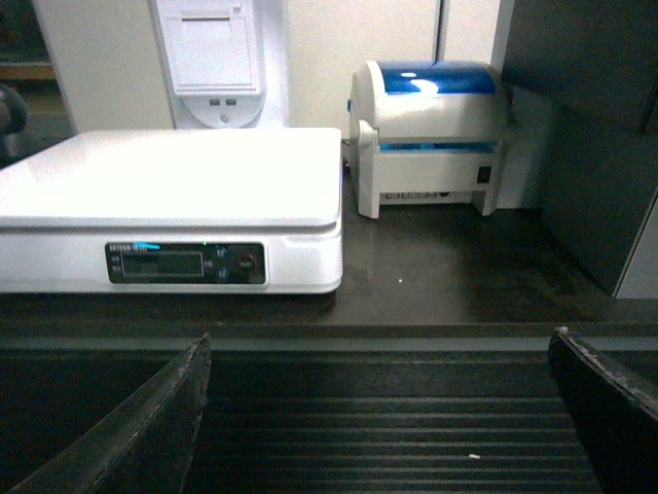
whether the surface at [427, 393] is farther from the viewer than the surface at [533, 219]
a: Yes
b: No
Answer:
b
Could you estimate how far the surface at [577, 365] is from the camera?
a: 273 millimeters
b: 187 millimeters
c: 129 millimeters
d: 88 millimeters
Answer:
d
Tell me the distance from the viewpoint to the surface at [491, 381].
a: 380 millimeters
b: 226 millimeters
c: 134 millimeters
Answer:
a
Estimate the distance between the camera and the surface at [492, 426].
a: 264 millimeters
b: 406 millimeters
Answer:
b
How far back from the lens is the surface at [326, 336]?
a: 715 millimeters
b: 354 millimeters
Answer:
b
